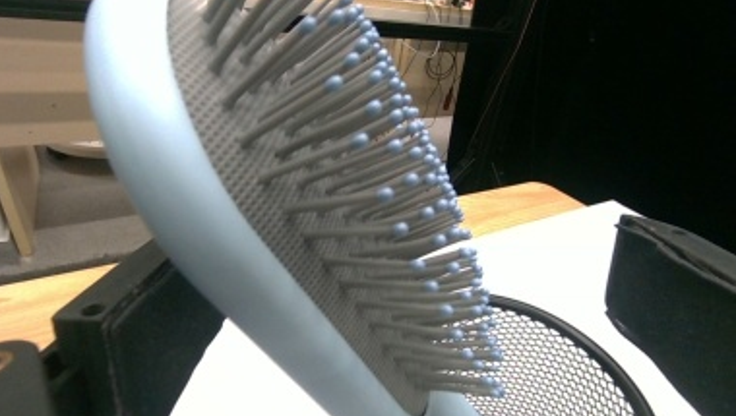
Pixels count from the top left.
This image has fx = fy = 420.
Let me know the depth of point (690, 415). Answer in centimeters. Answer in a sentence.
Seen from the camera, point (690, 415) lies at a depth of 24.9 cm.
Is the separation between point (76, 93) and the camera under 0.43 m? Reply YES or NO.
NO
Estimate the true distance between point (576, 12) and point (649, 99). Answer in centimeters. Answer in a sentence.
Taking depth into account, point (576, 12) and point (649, 99) are 33.3 cm apart.
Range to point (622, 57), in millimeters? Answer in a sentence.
The depth of point (622, 57) is 1177 mm.
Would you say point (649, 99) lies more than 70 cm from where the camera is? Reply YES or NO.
YES
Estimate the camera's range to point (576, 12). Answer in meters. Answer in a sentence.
In this image, the depth of point (576, 12) is roughly 1.221 m.
